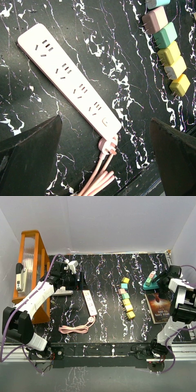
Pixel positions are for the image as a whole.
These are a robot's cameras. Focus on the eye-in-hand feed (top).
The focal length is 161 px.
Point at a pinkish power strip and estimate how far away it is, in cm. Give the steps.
Location: (68, 79)
Opposite edges: (26, 30), (117, 133)
Size in pixels = sqrt((117 - 26)^2 + (133 - 30)^2) = 137 px
Actual size ≈ 22.7 cm
Depth = focal length * actual size / size in pixels = 161 * 22.7 / 137 = 26.7 cm
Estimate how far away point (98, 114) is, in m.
0.287
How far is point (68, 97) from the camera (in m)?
0.256
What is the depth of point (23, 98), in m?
0.248
